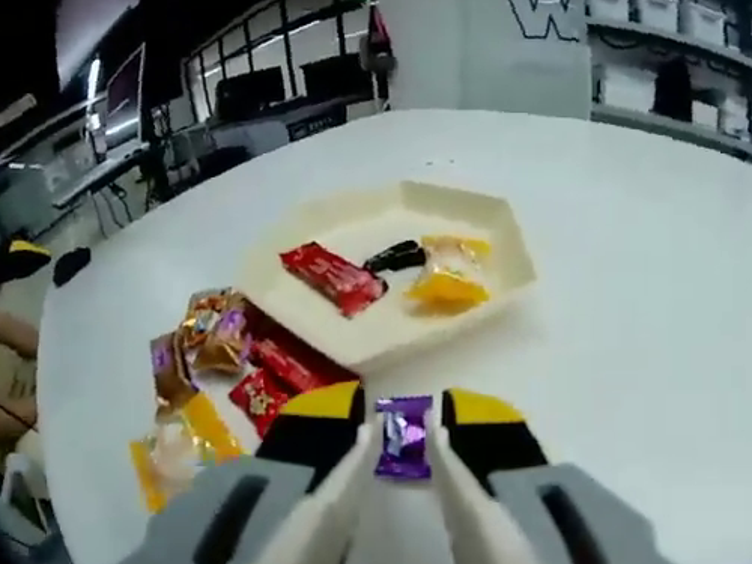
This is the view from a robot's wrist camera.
Q: Guess how far the purple candy at (402,462) is from the lens. Roughly is fine.
A: 10 cm.
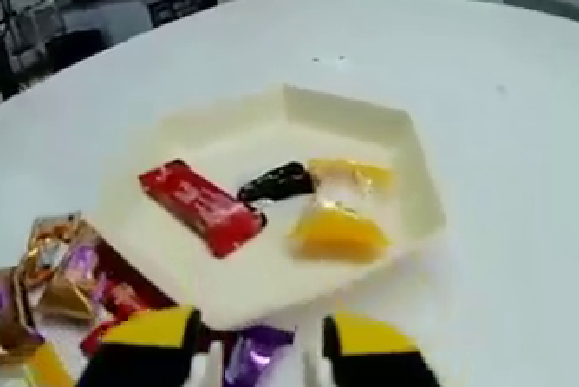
Q: Guess how far the tray is from the lens. Roughly is fine.
A: 30 cm.
